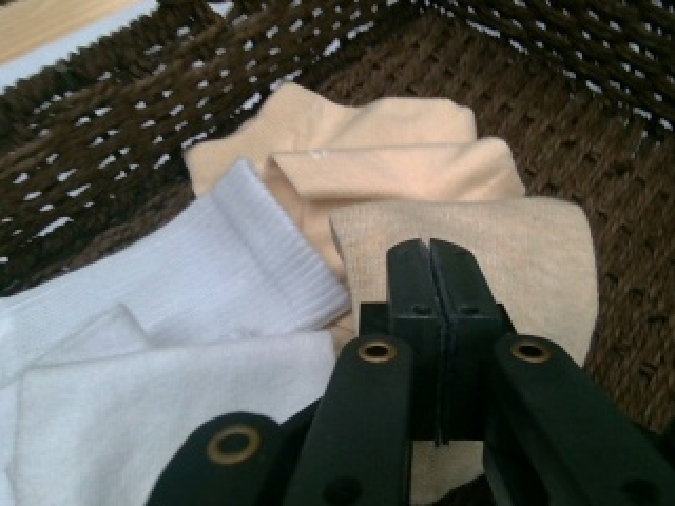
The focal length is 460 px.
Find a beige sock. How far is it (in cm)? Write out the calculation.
Position in the image: (298, 123)
Edges: (188, 150), (442, 99)
Apparent size = √((442 - 188)² + (150 - 99)²) = 259 px
Physical size ≈ 11.1 cm
Distance from the camera = focal length × physical size / apparent size = 460 × 11.1 / 259 = 19.7 cm
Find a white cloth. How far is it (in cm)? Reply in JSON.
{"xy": [224, 279], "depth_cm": 16.2}
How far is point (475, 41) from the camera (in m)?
0.24
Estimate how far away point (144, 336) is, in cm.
13.4
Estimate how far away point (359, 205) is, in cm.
14.3
